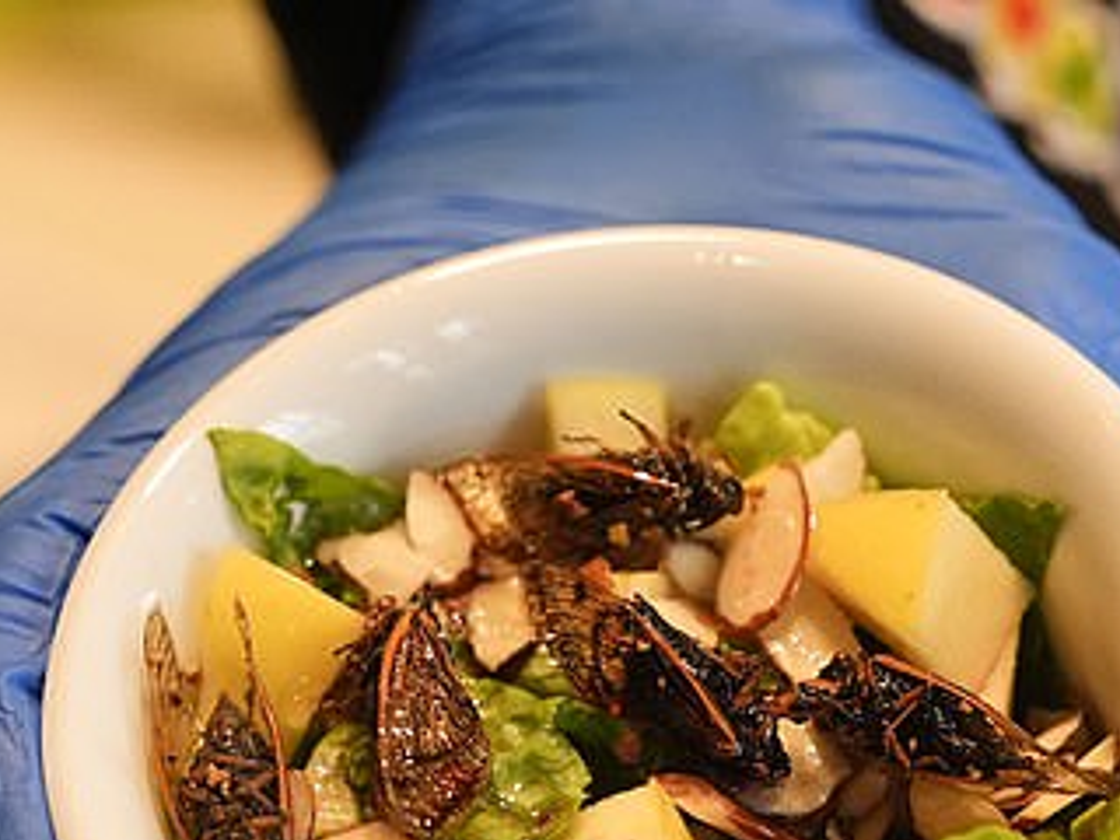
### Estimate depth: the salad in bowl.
The camera sees the salad in bowl at a depth of 33.8 cm.

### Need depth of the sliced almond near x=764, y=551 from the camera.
Along the camera's viewing axis, the sliced almond near x=764, y=551 is 34.1 cm out.

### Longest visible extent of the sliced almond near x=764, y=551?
At full length, the sliced almond near x=764, y=551 measures close to 1.6 cm.

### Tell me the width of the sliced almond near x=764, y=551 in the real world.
The true width of the sliced almond near x=764, y=551 is 0.7 cm.

